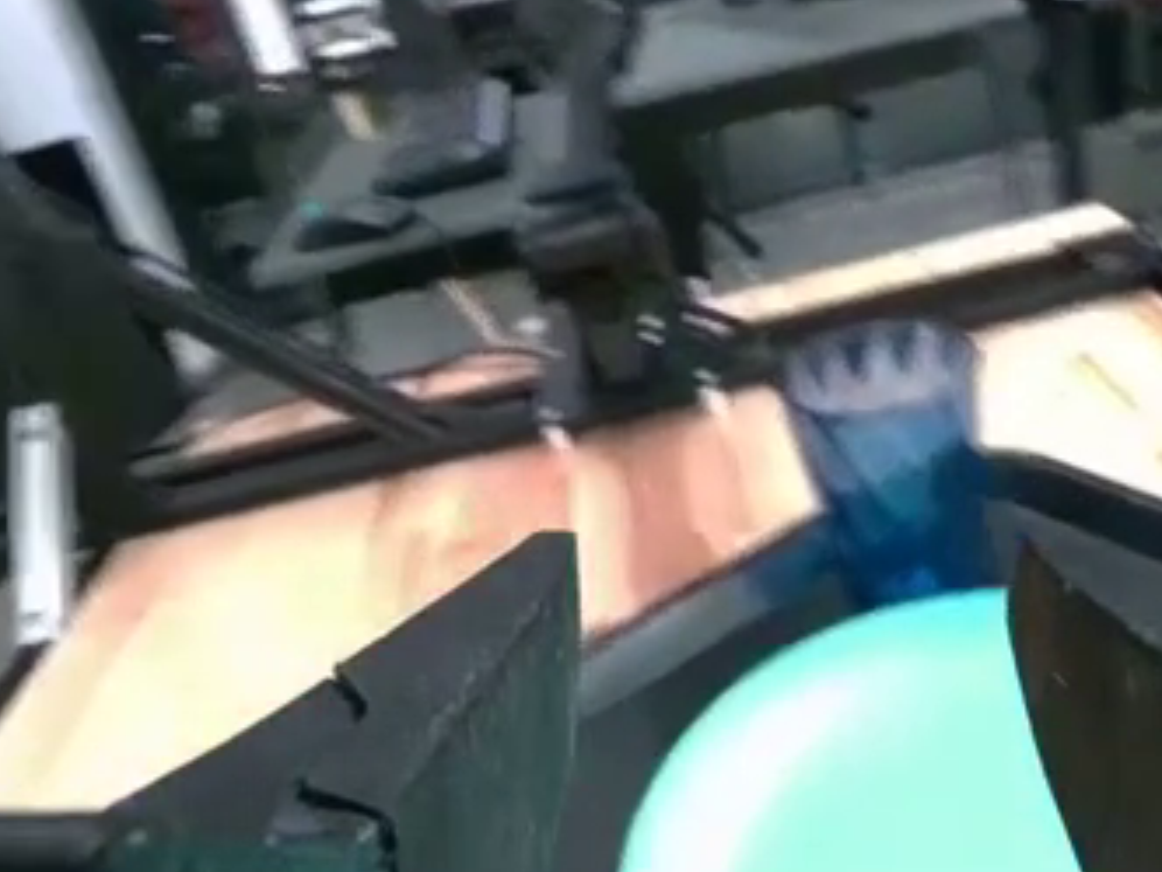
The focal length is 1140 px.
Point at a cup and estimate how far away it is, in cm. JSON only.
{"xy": [876, 383], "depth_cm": 50.8}
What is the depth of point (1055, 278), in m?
0.80
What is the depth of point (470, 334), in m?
1.01
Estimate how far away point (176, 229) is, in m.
3.53
